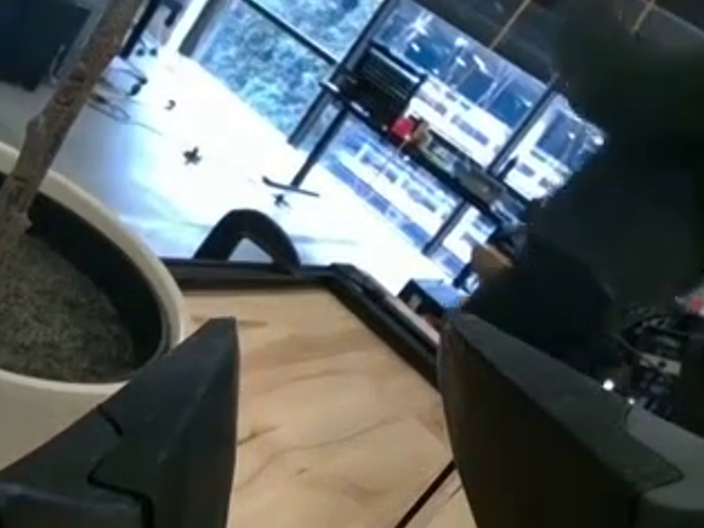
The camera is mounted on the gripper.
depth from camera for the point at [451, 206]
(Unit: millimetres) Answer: 3948 millimetres
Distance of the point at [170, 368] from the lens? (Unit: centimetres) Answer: 8.4 centimetres
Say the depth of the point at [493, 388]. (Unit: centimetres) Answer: 8.8 centimetres
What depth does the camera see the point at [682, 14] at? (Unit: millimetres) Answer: 3720 millimetres
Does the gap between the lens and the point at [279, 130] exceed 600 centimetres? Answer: no
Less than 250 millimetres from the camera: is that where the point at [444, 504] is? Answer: no
